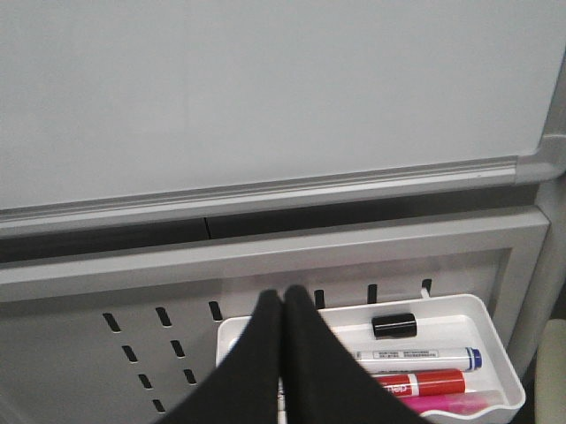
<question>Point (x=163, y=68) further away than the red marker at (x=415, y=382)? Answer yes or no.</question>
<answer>no</answer>
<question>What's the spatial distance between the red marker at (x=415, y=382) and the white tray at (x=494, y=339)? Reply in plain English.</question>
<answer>distance from the red marker at (x=415, y=382) to the white tray at (x=494, y=339) is roughly 6.7 cm</answer>
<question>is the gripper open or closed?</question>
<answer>closed, or nearly so</answer>
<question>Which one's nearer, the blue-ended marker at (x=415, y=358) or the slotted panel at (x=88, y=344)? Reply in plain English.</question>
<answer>Weighing the blue-ended marker at (x=415, y=358) against the slotted panel at (x=88, y=344) for camera distance, the nearer is the blue-ended marker.</answer>
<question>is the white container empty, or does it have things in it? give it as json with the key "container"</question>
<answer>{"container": "has things in it"}</answer>
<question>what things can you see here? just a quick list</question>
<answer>white tray, markers, slotted grey panel, pale flat surface, dark gripper</answer>
